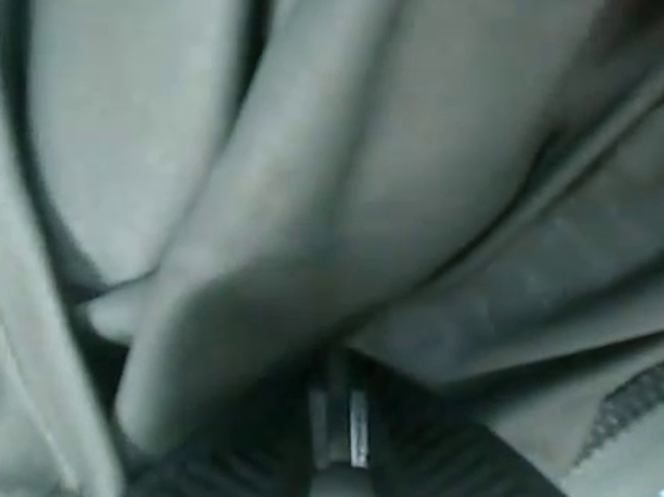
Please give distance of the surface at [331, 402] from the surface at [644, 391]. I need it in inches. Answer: 2.6 inches
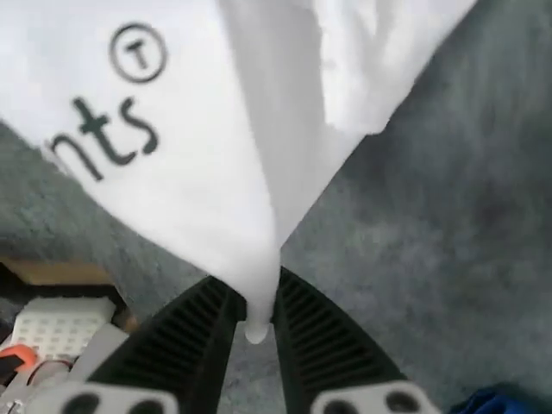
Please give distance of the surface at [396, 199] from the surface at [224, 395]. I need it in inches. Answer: 7.7 inches
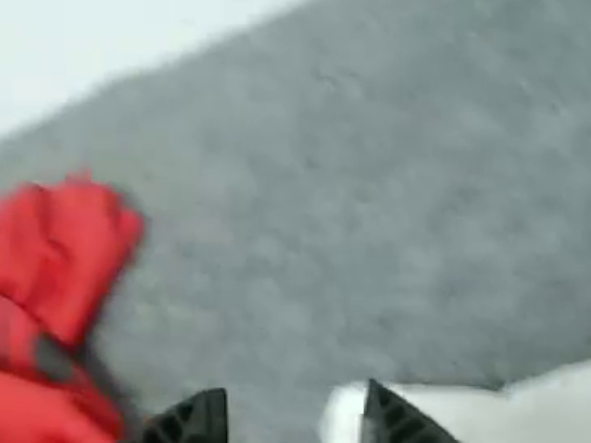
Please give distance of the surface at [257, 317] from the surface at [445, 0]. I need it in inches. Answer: 7.8 inches
